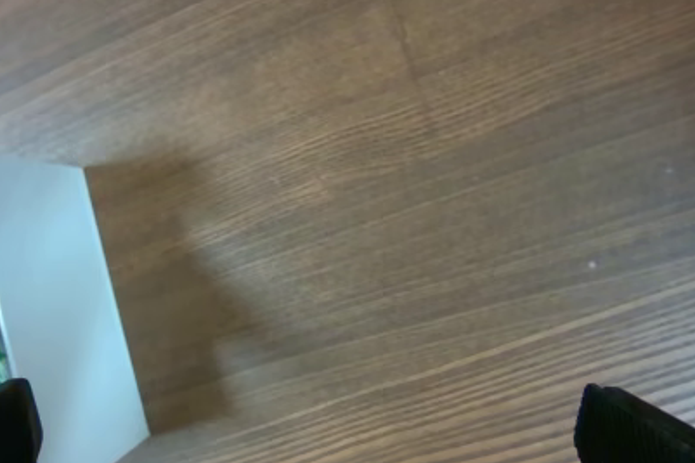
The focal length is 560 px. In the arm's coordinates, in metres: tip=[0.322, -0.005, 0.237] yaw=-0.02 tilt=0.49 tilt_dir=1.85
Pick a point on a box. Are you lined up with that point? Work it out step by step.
Box: pixel (28, 196)
Where the gripper would land: (388, 276)
Gap right in the picture ≈ -0.200 m
Gap up in the picture ≈ 0.046 m
Picture right, in the arm's axes = (cos(yaw), sin(yaw)) = (cos(-0.02), sin(-0.02)) = (1.000, -0.020)
Picture up, in the arm's axes = (-sin(yaw), cos(yaw)) = (0.020, 1.000)
Move = gap right * picture right + gap up * picture up = -0.200 * (1.000, -0.020) + 0.046 * (0.020, 1.000) = (-0.199, 0.050) m
Goal = tip + move = (0.322, -0.005) + (-0.199, 0.050) = (0.123, 0.045) m
Distance to move = sqrt((-0.199)^2 + 0.050^2) = 0.205 m
Lined up (within 0.02 m)? 0.205 >= 0.02, so no
